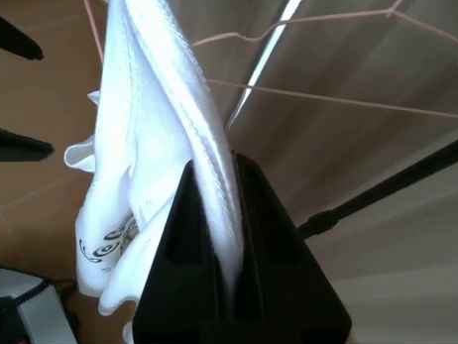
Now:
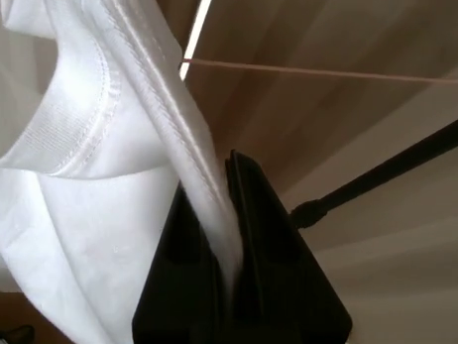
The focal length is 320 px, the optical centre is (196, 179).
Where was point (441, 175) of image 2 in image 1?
out of view
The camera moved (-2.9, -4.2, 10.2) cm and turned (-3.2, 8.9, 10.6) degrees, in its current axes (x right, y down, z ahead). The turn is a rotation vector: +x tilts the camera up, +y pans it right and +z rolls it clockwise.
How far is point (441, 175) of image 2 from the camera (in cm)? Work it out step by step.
Match in image 1: out of view, so can't triangulate
Depth by eye ≈ 58.4 cm
